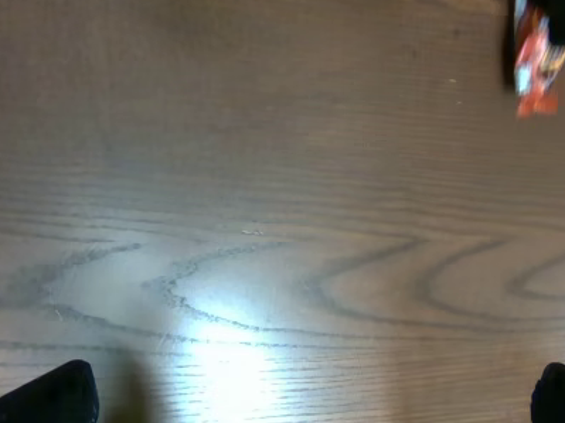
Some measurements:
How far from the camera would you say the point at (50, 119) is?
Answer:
approximately 12.2 inches
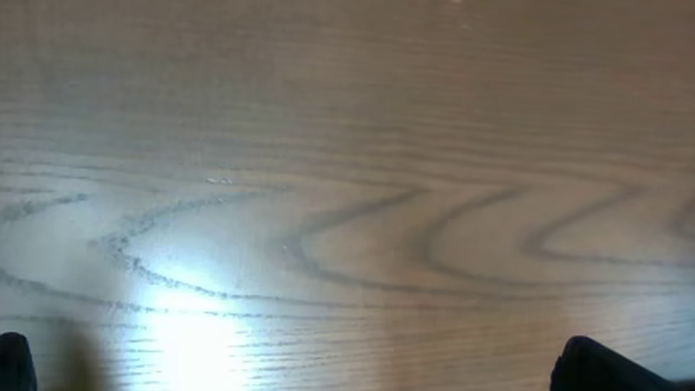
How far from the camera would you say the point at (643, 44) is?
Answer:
approximately 16.6 inches
